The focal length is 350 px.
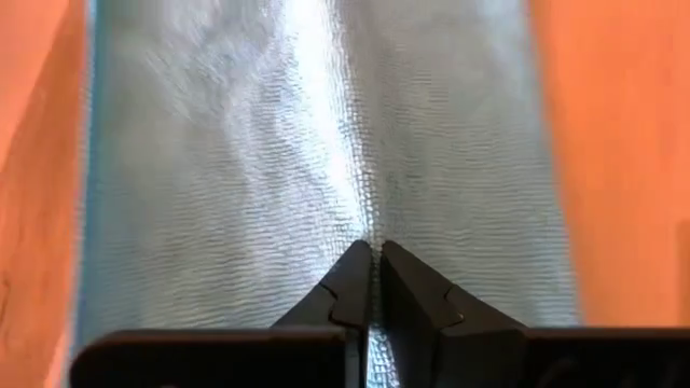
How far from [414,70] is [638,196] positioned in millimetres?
102

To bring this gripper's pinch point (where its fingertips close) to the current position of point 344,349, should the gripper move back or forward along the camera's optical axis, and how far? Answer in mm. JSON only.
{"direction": "back", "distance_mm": 75}

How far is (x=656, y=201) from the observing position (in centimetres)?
13.7

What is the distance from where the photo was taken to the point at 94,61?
0.441 ft

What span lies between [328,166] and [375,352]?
59 millimetres

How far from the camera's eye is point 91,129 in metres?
0.13

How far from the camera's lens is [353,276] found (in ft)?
0.26

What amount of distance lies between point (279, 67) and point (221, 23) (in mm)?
33

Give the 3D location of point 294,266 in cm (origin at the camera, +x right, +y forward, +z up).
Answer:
(-1.7, 11.4, -2.3)

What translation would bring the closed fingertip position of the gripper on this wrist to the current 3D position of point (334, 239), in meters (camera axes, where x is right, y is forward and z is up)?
(-0.014, 0.003, 0.005)

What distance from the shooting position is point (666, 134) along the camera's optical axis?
0.14 metres

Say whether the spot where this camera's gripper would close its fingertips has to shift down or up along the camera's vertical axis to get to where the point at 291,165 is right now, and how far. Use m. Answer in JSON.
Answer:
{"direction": "up", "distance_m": 0.030}

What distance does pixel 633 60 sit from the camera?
15.0 centimetres

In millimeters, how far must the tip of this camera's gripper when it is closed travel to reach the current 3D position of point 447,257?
25

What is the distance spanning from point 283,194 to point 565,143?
0.370 ft

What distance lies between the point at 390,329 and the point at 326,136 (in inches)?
2.55

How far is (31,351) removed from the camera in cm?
11.4

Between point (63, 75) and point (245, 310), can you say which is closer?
point (245, 310)

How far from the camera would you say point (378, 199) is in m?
0.12

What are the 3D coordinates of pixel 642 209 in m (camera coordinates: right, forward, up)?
(0.116, 0.136, -0.005)

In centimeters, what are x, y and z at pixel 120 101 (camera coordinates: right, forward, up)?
(-8.6, 13.1, 3.6)

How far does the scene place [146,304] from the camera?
114 millimetres

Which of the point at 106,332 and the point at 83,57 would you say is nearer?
the point at 106,332

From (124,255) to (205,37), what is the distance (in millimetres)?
87
